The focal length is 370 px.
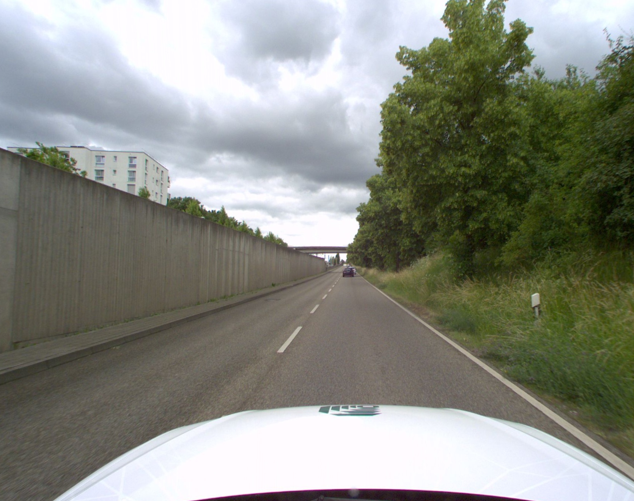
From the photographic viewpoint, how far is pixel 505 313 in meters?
6.63

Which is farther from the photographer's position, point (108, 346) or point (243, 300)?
point (243, 300)

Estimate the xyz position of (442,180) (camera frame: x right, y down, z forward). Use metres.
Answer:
(4.09, -2.22, 11.72)

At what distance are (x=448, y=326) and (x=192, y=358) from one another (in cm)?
593

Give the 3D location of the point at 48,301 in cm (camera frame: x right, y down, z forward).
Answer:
(-512, 99, 746)

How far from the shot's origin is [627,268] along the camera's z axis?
250 inches

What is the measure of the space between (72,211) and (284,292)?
17.3 metres

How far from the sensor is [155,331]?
30.5 feet

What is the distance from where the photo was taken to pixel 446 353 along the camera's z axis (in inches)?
250

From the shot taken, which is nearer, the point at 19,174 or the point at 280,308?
the point at 19,174

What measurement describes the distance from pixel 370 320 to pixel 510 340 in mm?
5175

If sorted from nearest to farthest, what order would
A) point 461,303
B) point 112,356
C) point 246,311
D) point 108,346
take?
point 112,356 → point 108,346 → point 461,303 → point 246,311

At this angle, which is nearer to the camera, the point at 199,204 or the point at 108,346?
the point at 108,346

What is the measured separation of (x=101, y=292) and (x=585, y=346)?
9577 mm

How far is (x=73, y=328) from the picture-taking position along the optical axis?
806 cm

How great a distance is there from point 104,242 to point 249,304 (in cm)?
786

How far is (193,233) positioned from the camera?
1412 cm

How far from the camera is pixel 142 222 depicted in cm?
1072

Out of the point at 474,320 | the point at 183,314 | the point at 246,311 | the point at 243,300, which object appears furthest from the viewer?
the point at 243,300

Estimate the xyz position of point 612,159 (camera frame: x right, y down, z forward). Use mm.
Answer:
(5529, -1675, 6523)

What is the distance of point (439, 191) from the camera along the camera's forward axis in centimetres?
1526

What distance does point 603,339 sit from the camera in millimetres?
4572

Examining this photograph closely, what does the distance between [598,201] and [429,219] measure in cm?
700
